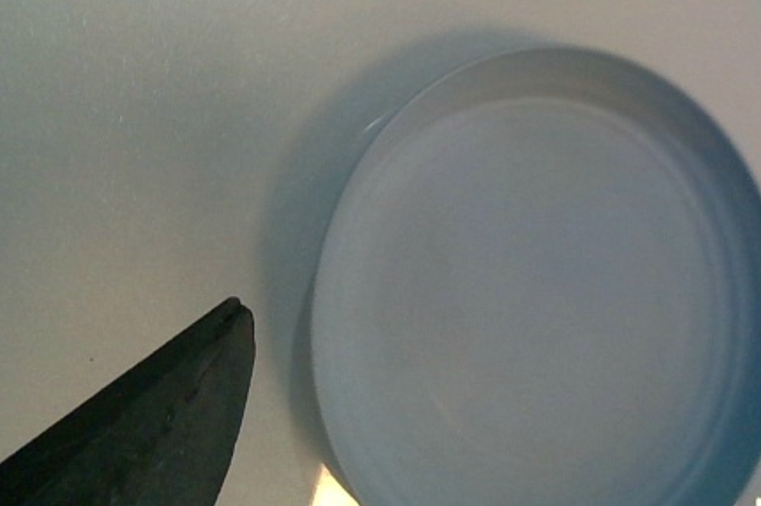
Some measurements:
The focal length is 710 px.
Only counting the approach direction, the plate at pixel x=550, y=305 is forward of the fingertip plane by 14 cm.
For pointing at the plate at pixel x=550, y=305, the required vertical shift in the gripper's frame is down.
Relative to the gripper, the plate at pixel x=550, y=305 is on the right.
